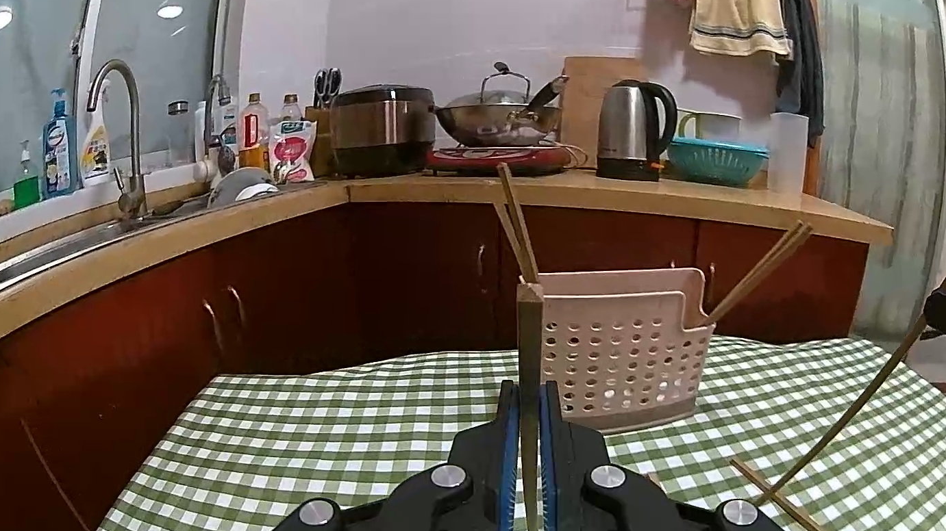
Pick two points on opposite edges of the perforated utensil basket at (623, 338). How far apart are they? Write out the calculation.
True size ≈ 15.5 cm
Opposite edges: (624, 271), (629, 429)
Apparent size = √((629 − 624)² + (429 − 271)²) = 158 px
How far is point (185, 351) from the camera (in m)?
0.466
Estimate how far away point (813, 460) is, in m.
0.318
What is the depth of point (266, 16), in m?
0.996
